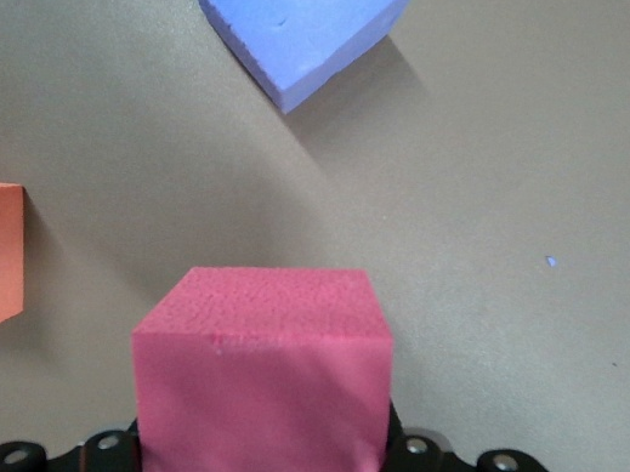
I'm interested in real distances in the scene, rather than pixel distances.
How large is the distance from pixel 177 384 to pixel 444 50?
7.36 inches

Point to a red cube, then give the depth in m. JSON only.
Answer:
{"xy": [261, 396], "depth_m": 0.109}

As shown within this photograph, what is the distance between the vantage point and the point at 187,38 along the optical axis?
212 millimetres

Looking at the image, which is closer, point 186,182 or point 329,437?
point 329,437

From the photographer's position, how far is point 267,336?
10.7cm

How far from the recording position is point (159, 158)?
219 mm

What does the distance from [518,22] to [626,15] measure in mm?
51

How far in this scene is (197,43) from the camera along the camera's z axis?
0.698 ft

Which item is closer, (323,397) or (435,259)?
(323,397)

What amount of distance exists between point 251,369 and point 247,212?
0.125 meters

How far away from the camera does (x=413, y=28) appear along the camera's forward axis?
0.216m

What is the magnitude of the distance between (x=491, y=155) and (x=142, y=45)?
0.170 metres

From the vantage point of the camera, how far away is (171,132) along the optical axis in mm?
217

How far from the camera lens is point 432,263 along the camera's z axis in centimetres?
23.1

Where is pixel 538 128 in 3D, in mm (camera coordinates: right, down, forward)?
(106, -51, 225)

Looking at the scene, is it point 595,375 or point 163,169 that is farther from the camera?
point 595,375

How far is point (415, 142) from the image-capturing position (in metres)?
0.223

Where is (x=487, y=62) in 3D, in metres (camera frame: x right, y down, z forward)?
(0.080, -0.081, 0.220)
